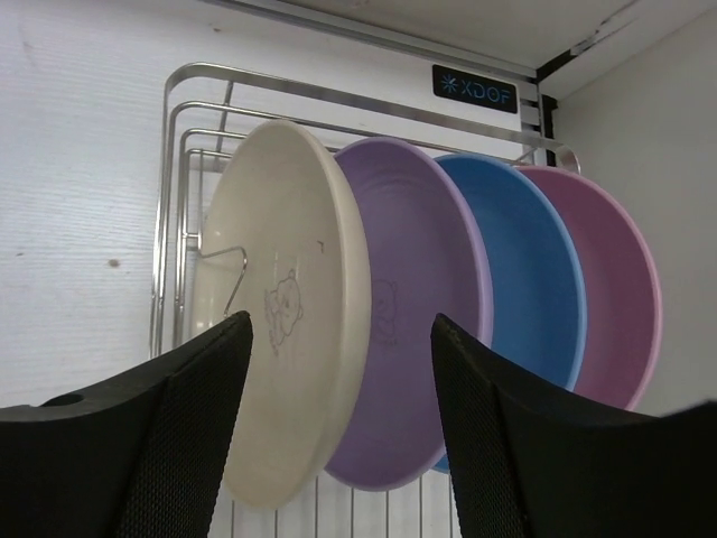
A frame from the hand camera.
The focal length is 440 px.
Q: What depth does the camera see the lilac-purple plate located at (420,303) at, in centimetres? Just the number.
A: 23.5
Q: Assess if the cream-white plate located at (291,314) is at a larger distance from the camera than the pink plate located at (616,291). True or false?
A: False
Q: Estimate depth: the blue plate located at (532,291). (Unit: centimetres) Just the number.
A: 24.3
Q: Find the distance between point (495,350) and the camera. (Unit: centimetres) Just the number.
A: 26.7
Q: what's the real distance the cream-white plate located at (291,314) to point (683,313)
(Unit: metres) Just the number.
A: 0.396
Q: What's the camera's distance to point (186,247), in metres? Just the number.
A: 0.326
